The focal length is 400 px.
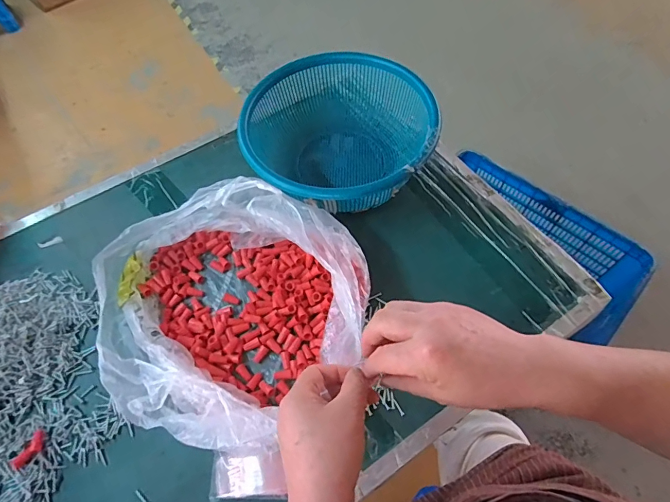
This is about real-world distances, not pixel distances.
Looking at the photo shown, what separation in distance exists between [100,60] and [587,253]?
2.37 meters

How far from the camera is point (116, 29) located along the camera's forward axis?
2.22m

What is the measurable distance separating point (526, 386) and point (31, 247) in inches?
27.66

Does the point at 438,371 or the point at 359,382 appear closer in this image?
the point at 438,371

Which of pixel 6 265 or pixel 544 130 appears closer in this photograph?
pixel 6 265

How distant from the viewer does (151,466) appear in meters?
0.46

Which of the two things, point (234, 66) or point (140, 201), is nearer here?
point (140, 201)

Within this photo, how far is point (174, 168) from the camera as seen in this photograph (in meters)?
0.69

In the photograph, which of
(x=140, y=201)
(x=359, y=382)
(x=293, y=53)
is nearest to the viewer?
(x=359, y=382)

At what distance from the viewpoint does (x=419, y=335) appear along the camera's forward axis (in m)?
0.31

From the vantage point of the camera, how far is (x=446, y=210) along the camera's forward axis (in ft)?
2.06

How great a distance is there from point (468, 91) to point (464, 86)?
27 millimetres

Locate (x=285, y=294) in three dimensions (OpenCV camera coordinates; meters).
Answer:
(-0.068, 0.060, 0.553)

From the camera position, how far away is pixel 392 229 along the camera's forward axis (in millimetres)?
612

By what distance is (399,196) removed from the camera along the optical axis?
0.64 metres

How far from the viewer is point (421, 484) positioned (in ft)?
3.09

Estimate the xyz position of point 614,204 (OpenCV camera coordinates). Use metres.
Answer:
(1.130, -0.188, 1.634)

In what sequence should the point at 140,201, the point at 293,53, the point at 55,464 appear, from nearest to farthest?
the point at 55,464
the point at 140,201
the point at 293,53

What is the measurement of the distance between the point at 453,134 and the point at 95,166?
5.068 ft

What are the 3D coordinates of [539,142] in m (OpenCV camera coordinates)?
(0.847, -0.450, 1.679)

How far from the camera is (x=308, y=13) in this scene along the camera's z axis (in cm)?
184.3

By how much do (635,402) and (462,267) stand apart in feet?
1.00

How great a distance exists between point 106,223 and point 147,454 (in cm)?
36.1
